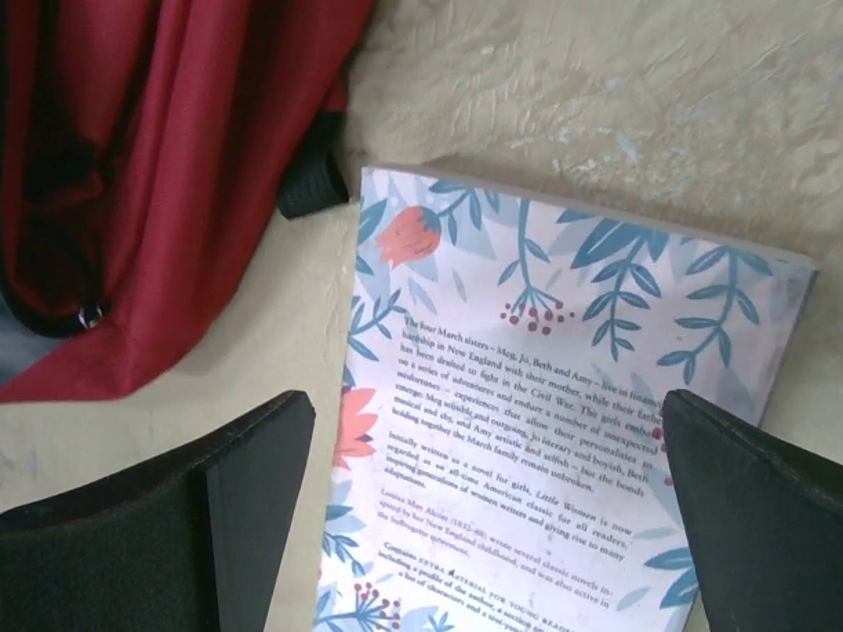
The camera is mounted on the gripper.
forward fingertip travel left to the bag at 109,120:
106 millimetres
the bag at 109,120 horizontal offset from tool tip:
131 millimetres to the left
